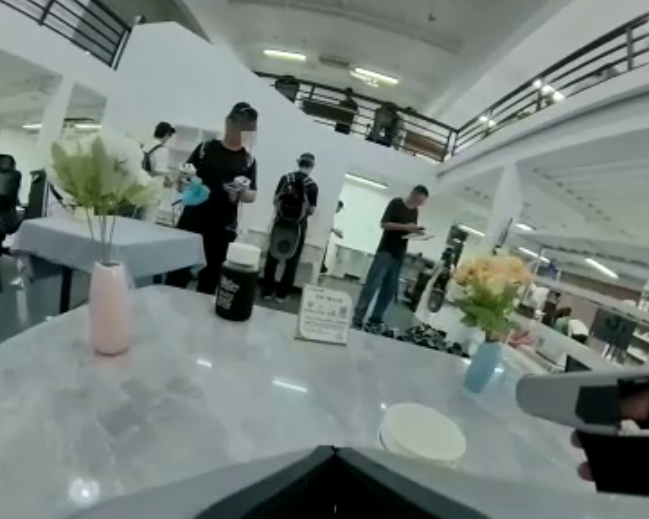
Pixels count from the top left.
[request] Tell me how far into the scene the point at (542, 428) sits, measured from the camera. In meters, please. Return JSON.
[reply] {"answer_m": 0.384}
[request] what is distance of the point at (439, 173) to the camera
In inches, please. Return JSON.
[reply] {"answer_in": 195.7}
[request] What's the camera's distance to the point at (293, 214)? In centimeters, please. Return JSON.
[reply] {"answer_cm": 300.5}
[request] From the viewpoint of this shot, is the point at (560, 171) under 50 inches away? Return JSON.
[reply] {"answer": false}
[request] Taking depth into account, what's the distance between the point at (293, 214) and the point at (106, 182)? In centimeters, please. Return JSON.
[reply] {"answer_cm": 273.6}
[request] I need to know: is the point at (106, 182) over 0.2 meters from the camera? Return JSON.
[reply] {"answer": true}
